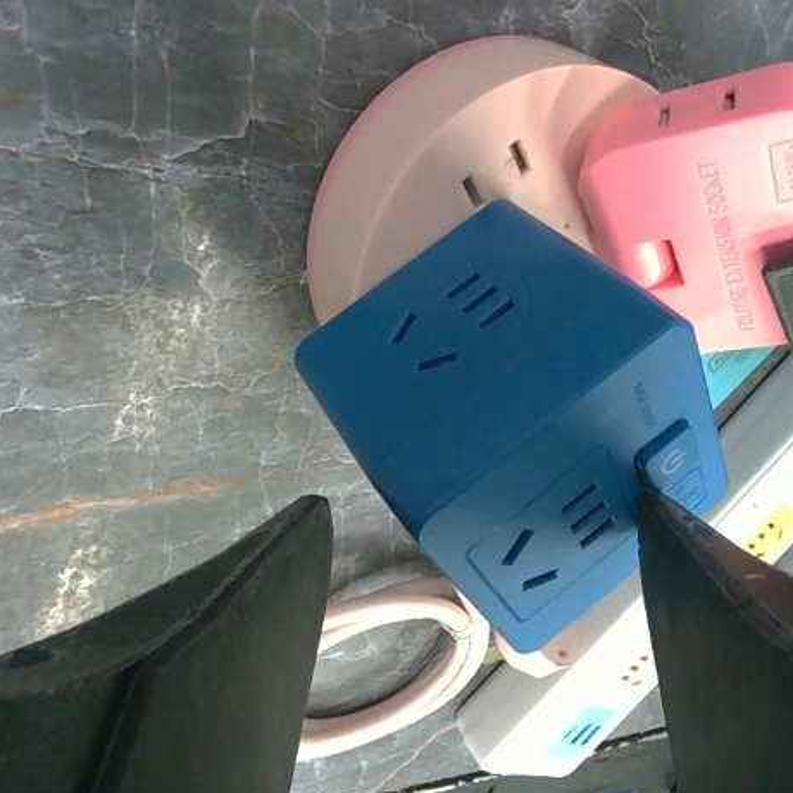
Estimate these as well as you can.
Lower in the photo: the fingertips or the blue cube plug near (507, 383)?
the fingertips
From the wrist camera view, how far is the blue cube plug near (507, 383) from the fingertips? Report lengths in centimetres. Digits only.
3.4
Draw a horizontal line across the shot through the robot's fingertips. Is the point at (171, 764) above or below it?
below
